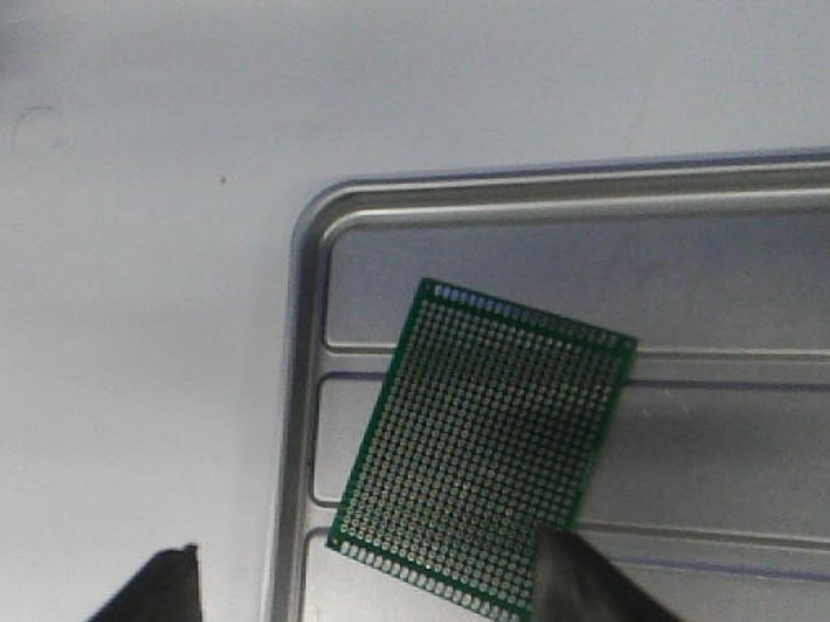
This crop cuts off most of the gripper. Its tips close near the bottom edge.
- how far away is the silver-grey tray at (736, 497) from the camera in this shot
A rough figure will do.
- 20cm, roughly.
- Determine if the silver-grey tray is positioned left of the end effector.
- no
